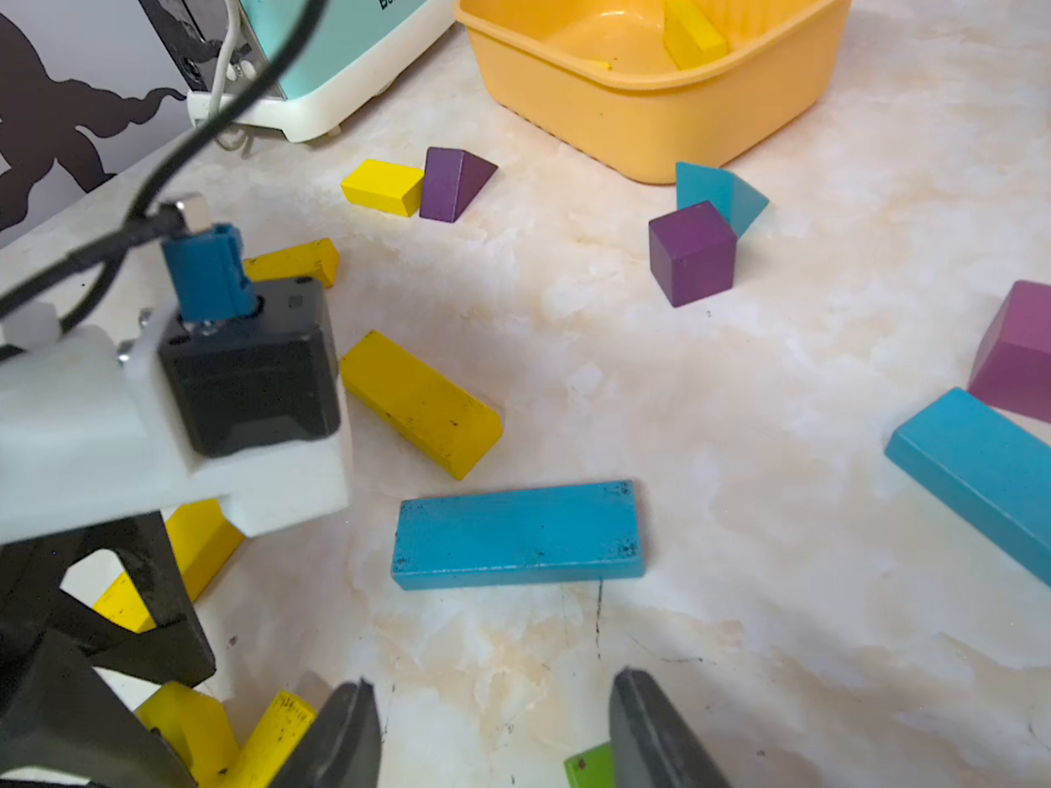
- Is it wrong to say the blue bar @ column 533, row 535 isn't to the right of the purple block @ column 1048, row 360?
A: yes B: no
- B
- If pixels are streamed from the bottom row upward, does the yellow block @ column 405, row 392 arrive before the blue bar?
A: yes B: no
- B
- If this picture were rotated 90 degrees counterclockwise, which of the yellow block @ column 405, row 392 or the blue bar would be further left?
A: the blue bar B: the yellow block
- B
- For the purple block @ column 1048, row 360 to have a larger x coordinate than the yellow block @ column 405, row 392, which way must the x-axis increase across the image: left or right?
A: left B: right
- B
